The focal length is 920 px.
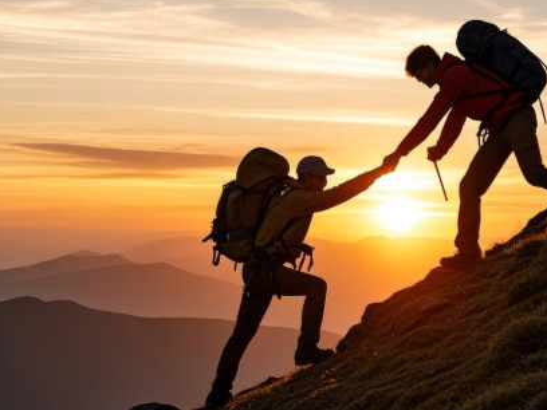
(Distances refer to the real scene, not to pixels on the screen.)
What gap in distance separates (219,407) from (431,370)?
7.32 meters

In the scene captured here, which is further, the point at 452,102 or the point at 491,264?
the point at 491,264

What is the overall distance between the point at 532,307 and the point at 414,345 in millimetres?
2184

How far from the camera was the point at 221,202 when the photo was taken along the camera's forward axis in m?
15.5

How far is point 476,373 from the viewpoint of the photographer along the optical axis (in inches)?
423

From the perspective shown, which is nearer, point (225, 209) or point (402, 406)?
point (402, 406)

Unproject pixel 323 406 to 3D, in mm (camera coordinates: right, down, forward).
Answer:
(737, 2945, 13492)

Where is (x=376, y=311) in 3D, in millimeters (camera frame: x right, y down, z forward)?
(1946, 2020, 17440)

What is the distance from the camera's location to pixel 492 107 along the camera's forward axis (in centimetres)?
1443

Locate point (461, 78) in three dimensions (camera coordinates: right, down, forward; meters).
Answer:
(2.91, -1.96, 14.11)

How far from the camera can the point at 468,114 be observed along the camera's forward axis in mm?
14553

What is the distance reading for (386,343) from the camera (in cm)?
1515

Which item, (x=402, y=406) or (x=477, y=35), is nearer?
(x=402, y=406)

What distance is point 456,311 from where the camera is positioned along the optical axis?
48.4 feet

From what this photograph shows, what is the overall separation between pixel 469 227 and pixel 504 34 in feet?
10.9

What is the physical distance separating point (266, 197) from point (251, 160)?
0.67 m

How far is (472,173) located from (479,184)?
22 centimetres

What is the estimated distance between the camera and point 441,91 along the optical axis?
1413 centimetres

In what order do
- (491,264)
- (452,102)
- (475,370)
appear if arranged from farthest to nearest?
(491,264)
(452,102)
(475,370)

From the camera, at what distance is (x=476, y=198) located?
15.2 m

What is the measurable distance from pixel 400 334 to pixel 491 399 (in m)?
6.21

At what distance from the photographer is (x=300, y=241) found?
15267mm

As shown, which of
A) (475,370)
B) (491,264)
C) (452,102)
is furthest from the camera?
(491,264)
